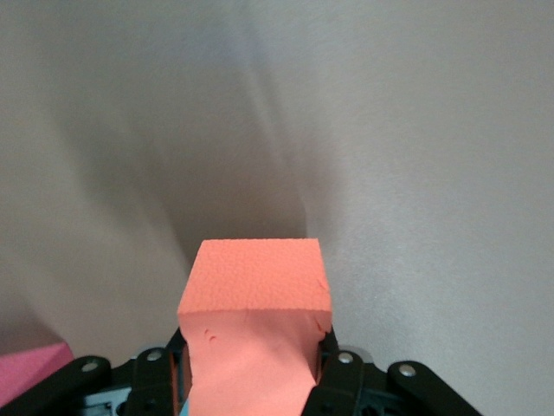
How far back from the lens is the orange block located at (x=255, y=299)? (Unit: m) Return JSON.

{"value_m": 0.124}

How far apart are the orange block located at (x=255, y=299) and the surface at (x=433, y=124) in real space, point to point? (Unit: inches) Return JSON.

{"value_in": 5.0}

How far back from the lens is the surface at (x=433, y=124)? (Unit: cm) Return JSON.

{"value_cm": 17.2}

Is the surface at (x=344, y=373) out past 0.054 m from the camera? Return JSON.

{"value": true}

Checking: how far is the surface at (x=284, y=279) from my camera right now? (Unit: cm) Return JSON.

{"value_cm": 13.5}

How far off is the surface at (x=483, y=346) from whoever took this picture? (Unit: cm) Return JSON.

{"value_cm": 20.3}

